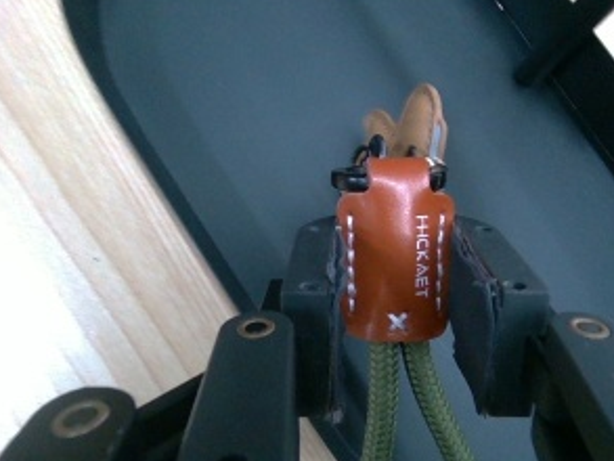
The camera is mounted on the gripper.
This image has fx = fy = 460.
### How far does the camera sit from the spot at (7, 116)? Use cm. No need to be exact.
It's roughly 18 cm from the lens.

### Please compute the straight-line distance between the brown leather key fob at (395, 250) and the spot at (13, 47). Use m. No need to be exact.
That's roughly 0.18 m.

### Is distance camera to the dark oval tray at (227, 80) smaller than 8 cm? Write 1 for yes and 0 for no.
0

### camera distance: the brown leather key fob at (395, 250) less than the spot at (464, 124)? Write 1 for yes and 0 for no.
1

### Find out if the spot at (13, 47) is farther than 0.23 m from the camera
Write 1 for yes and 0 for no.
0

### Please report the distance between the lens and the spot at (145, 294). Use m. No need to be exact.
It's about 0.17 m away.

